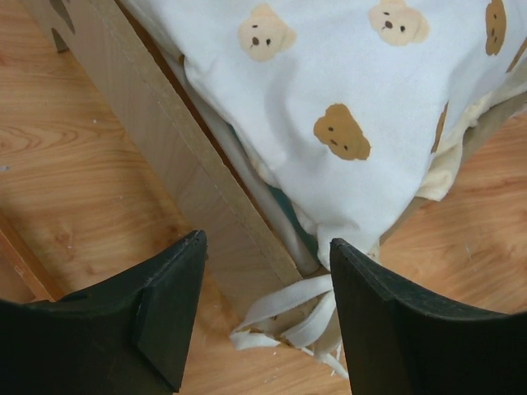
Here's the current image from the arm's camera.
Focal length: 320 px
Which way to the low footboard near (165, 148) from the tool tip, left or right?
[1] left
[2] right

1

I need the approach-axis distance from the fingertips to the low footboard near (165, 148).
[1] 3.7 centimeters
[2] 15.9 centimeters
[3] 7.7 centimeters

3

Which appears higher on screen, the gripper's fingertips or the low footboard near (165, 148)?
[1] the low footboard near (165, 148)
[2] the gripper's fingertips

1

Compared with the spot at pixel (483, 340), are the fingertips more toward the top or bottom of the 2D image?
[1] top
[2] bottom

1

